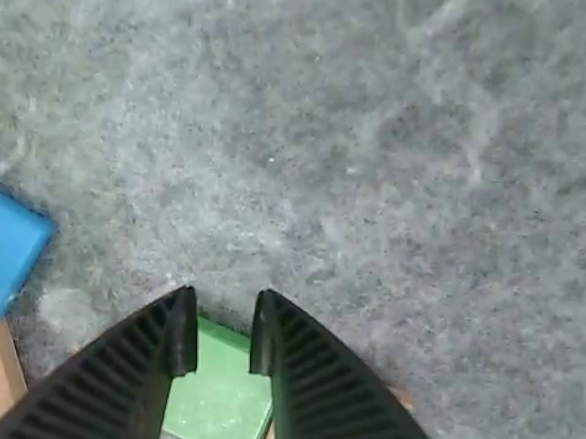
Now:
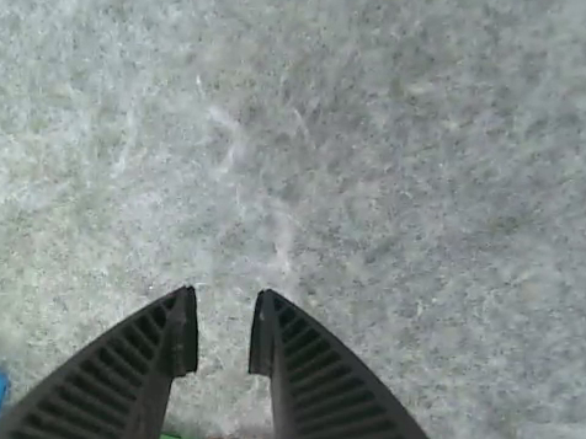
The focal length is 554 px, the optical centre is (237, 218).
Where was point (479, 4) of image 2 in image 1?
out of view
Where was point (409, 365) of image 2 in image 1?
[562, 321]
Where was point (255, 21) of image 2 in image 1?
out of view
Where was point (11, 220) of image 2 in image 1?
[105, 28]
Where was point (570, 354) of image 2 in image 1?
out of view
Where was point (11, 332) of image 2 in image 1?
[72, 173]
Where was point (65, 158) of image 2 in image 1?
out of view
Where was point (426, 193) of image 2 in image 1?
out of view
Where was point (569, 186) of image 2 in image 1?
out of view
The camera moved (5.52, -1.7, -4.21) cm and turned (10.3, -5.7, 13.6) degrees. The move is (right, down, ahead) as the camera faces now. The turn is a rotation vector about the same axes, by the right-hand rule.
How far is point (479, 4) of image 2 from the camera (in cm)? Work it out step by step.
Same point in image 1: out of view, so can't triangulate
Estimated depth ≈ 16.7 cm
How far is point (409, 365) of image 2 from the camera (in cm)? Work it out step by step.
Same point in image 1: (562, 321)
Lens distortion: small
Without the rotation = (562, 321) rotated by (-10.3, 5.7, -13.6) degrees = (686, 342)
Parallax in x = 686 - 409 = 277 px
Pixels from centre = 686 - 237 = 449 px
Depth = (focal length * move right - pixels from centre * move ahead) / parallax = (554 * 5.52 - 449 * (-4.21)) / 277 = (3058.08 - (-1890.29)) / 277 = 4948.37 / 277 = 17.9 cm
